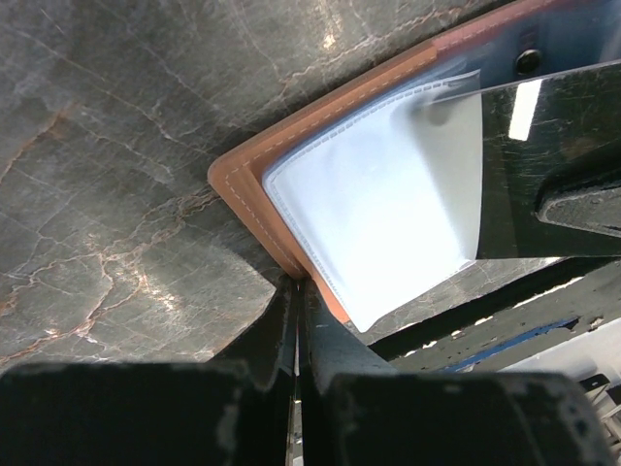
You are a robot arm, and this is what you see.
(1) how much further is the surface at column 203, row 50 than the surface at column 455, row 415 from the cam
Measure in mm.
Solution: The surface at column 203, row 50 is 48 millimetres farther back.
(2) Could you estimate how much farther the surface at column 432, row 316 is from the camera than the surface at column 329, row 210 in mm?
Solution: 97 millimetres, approximately.
(3) Estimate depth: the surface at column 375, row 101. Measure in mm.
Solution: I'd say 97 millimetres.
(4) From the camera, how far is the surface at column 294, row 332 in mm?
Solution: 98 millimetres or so.
(5) If you stretched a string from the surface at column 375, row 101 straight to the surface at column 329, row 210, how long would it be in mm?
Solution: ~32 millimetres
